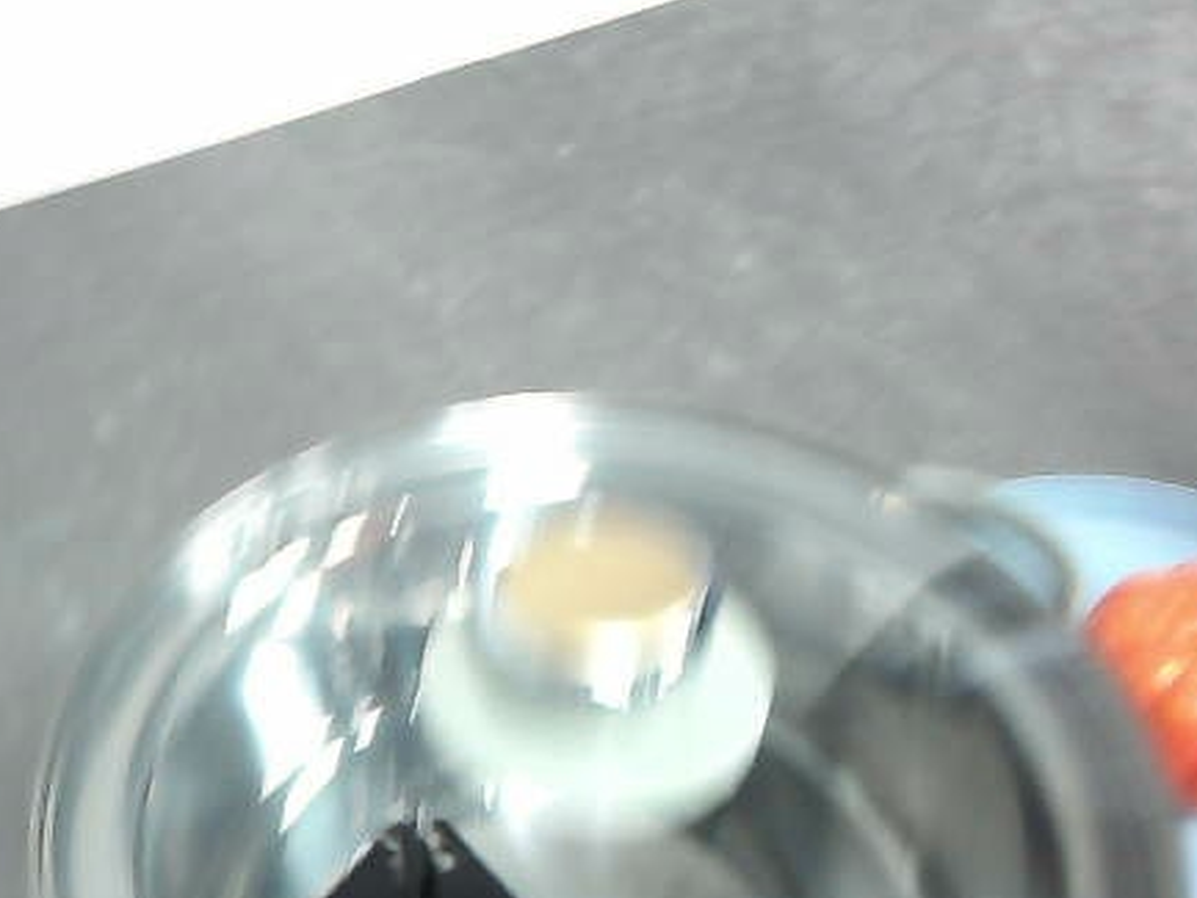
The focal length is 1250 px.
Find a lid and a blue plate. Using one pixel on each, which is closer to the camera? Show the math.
Lid: pixel (800, 766), depth: about 35.8 cm
Blue plate: pixel (1120, 526), depth: about 48.5 cm
Compare the depths: 35.8 < 48.5
Answer: lid
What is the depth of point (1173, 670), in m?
0.388
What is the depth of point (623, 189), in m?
0.702
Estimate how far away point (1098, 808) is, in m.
0.267
